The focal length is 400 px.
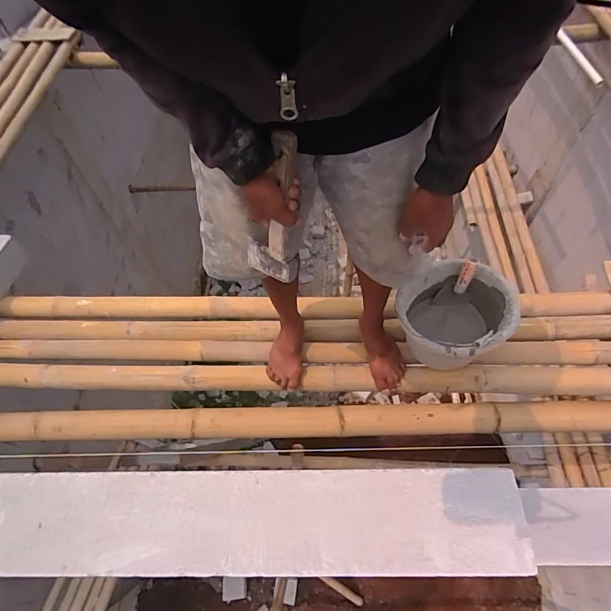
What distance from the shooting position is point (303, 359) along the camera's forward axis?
108.9cm

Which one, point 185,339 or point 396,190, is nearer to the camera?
point 396,190

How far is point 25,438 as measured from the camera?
1.139 meters

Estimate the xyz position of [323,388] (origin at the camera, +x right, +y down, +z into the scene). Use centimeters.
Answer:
(4.8, 22.3, 107.0)

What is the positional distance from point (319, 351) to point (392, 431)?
1.005ft

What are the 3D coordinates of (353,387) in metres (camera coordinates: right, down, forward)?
(0.128, 0.219, 1.064)

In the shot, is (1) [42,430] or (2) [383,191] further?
(1) [42,430]

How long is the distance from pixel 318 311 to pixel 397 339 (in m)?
0.235

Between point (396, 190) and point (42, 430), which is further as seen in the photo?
point (42, 430)

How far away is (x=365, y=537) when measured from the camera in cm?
40.9

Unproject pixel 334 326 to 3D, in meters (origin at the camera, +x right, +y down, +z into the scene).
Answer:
(0.083, 0.060, 1.144)

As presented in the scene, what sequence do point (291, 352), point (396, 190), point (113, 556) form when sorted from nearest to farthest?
point (113, 556) → point (396, 190) → point (291, 352)

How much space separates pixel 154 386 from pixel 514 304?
947 millimetres

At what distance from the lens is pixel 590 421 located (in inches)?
42.66

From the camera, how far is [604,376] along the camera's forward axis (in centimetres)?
100.9

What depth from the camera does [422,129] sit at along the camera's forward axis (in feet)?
1.836

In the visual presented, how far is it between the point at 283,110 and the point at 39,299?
49.87 inches

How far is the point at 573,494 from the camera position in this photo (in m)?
0.581

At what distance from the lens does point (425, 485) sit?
43.0cm

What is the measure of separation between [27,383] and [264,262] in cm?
88.0

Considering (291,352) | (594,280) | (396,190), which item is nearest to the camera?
(396,190)

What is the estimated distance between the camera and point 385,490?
430mm

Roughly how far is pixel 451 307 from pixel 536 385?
0.293 meters
